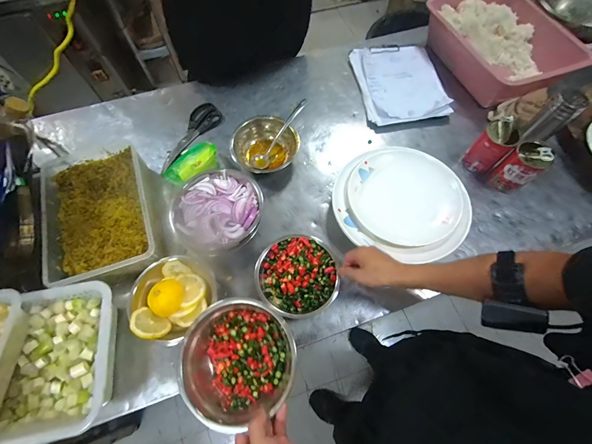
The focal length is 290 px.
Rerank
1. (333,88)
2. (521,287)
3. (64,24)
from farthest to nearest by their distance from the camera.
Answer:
(64,24), (333,88), (521,287)

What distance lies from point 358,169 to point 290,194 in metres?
0.172

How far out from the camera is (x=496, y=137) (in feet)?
2.096

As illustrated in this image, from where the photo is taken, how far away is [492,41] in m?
0.876

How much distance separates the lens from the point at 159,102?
80.6cm

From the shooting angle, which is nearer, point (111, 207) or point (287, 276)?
point (287, 276)

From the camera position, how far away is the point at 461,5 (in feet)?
2.720

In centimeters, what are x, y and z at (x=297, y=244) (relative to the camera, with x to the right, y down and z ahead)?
(0.3, 4.6, 59.4)

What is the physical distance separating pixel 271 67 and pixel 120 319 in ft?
2.608

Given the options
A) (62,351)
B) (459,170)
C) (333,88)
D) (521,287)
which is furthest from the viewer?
(333,88)

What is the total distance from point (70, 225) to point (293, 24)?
30.75 inches

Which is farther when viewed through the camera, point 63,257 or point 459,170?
point 459,170

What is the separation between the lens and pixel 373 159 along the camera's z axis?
69.2cm

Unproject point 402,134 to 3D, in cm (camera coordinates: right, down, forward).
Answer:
(28.0, -23.0, 76.7)

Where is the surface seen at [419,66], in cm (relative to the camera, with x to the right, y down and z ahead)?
(36.0, -45.2, 85.0)

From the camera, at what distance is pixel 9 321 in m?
0.477

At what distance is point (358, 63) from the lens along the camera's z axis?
2.815 feet

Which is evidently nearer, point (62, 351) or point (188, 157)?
point (62, 351)

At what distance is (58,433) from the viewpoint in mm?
466

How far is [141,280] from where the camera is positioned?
22.81 inches

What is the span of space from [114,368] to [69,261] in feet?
0.754

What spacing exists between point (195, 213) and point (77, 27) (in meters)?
1.226

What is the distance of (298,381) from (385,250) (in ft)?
2.821
